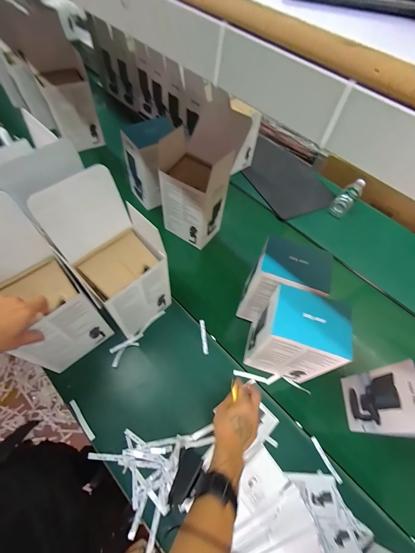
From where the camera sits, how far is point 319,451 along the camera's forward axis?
1.848 feet

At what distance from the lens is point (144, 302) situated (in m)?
0.57

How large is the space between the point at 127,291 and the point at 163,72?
102.5 cm

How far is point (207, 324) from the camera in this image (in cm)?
77.5

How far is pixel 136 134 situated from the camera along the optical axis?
77.4 cm

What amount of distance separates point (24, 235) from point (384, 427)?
75.5cm

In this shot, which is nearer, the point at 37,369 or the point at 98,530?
the point at 98,530

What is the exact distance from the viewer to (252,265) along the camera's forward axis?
2.367 ft

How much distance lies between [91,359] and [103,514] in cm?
30.8

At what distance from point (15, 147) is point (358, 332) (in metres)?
1.28

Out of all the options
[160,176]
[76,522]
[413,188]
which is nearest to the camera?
[413,188]

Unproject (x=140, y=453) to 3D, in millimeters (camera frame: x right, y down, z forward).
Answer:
(-142, 374, 530)

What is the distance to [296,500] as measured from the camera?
1.593 ft

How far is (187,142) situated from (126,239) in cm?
36.4

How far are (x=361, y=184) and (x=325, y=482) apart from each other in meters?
1.00

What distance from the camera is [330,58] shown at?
15.0cm

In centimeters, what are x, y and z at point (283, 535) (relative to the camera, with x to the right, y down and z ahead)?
(13.6, 46.5, 45.0)

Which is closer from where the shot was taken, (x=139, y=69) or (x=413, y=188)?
(x=413, y=188)

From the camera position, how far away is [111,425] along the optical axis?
1.817ft

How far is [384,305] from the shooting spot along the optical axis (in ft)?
3.31

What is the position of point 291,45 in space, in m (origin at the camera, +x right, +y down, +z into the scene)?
(0.053, -0.146, 0.159)

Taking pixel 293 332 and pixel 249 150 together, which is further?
pixel 249 150

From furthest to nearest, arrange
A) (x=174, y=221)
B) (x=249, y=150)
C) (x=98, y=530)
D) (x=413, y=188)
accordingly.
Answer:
(x=249, y=150), (x=174, y=221), (x=98, y=530), (x=413, y=188)
